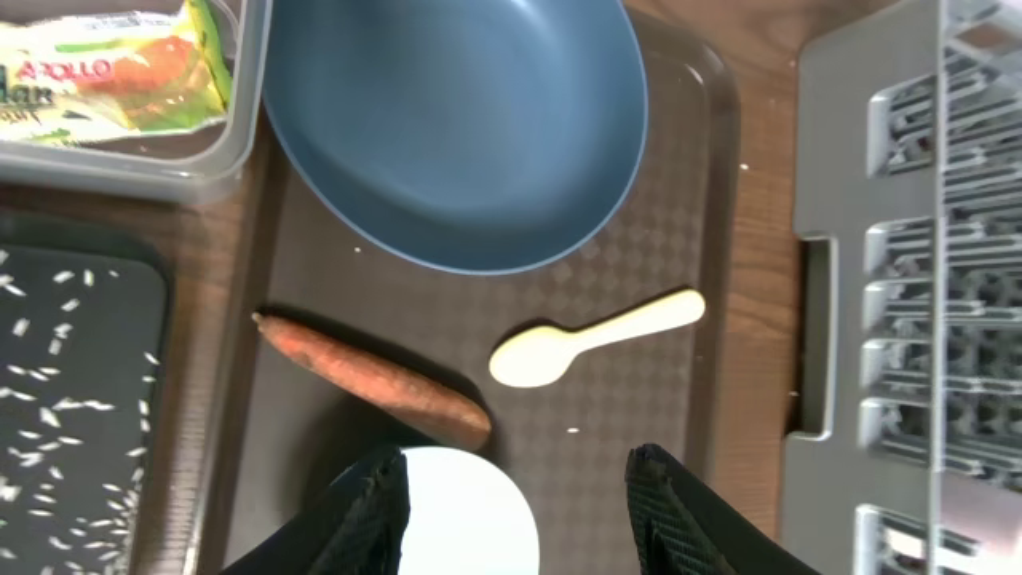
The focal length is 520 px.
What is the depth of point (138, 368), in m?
0.236
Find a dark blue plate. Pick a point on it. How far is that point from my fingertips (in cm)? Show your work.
Where the fingertips would meet: at (509, 471), depth ≈ 9.5 cm
Dark blue plate: at (455, 106), depth ≈ 30.4 cm
Forward = object depth − fingertip depth = 30.4 − 9.5 = 20.9 cm
Right of the fingertips ≈ -3.4 cm
Down from the fingertips ≈ -14.0 cm
Total distance = √(forward² + right² + down²) = √(20.9² + (-3.4)² + (-14.0)²) = 25.4 cm
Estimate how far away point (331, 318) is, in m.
0.272
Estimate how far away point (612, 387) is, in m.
0.337
